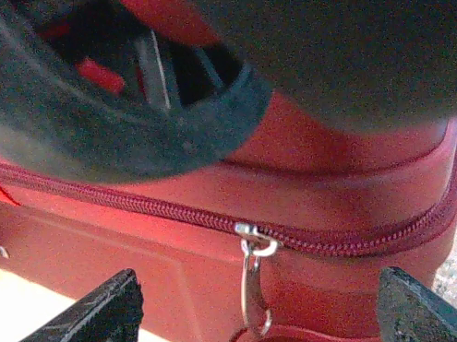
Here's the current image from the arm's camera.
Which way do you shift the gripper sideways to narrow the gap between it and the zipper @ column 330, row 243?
right
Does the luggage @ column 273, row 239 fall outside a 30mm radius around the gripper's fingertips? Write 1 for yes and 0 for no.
0
